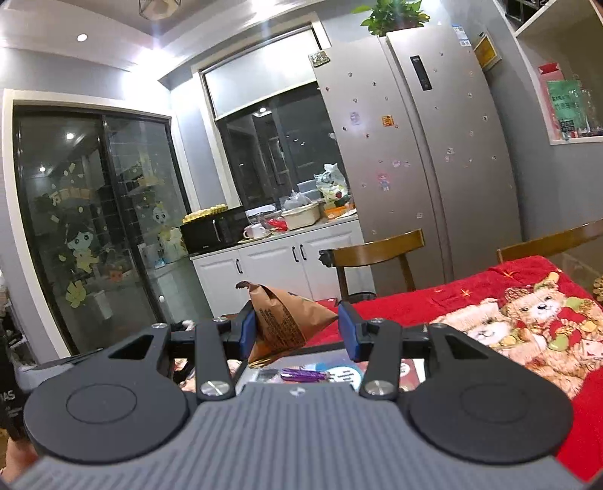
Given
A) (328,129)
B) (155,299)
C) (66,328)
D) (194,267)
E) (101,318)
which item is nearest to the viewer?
(66,328)

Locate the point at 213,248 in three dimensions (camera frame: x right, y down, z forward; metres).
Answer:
(-0.650, 0.069, 2.090)

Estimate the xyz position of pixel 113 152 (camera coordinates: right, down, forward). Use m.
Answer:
(-1.361, -0.640, 1.670)

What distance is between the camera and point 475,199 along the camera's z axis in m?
1.232

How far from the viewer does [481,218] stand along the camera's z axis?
48.91 inches

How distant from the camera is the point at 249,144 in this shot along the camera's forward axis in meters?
2.326

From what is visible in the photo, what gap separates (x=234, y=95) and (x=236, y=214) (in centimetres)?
107.1

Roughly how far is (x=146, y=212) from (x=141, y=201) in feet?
0.327

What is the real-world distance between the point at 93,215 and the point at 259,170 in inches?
55.27

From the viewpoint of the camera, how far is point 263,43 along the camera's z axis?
200.8 cm

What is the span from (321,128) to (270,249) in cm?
103.9

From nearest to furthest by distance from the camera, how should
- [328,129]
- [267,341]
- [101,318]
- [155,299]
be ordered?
1. [267,341]
2. [101,318]
3. [155,299]
4. [328,129]

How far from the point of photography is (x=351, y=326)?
10.1cm

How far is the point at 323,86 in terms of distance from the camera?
129.7cm

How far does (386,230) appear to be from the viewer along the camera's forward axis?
1396 mm

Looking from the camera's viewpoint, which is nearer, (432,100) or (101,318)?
(432,100)

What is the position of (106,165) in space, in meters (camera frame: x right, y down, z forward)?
(-1.355, -0.526, 1.604)

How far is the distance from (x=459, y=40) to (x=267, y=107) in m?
1.624

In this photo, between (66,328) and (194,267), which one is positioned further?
(194,267)

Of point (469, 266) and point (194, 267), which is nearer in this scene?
point (469, 266)

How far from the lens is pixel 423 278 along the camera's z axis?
4.585ft

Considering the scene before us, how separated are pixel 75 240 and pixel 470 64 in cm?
244.3

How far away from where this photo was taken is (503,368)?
0.053 meters
